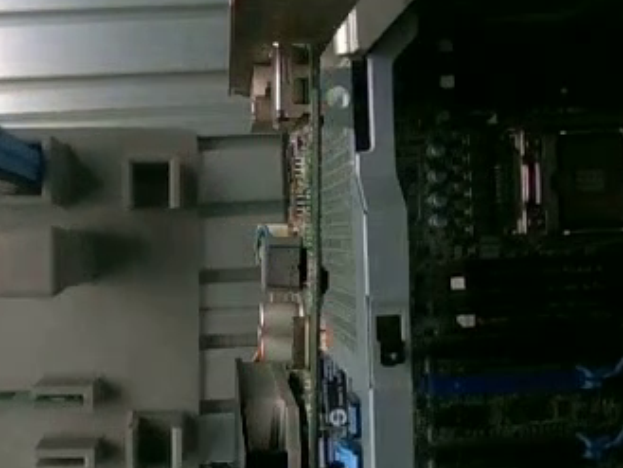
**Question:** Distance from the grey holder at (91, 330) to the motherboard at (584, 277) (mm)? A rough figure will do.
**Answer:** 294 millimeters

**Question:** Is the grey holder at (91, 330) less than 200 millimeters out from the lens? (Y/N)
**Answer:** N

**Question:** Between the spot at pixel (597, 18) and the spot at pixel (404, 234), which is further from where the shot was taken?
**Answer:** the spot at pixel (597, 18)

